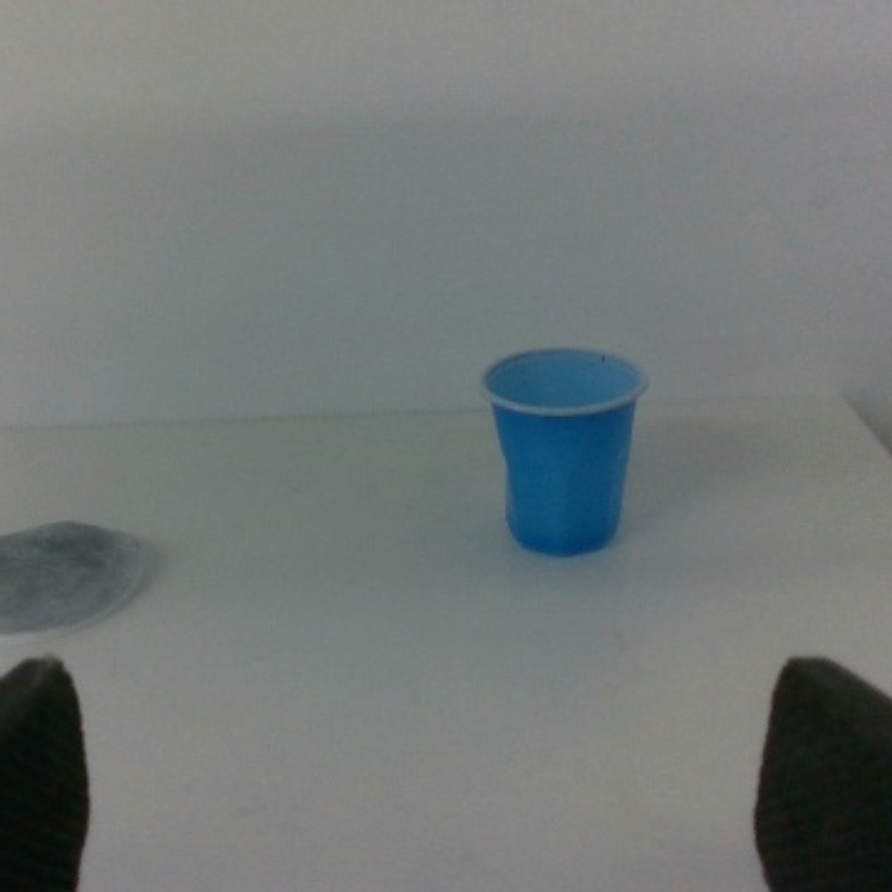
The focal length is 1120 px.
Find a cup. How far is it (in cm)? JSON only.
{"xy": [553, 422], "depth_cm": 45.6}
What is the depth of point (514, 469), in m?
0.486
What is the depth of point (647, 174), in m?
0.591
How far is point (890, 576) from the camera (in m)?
0.470
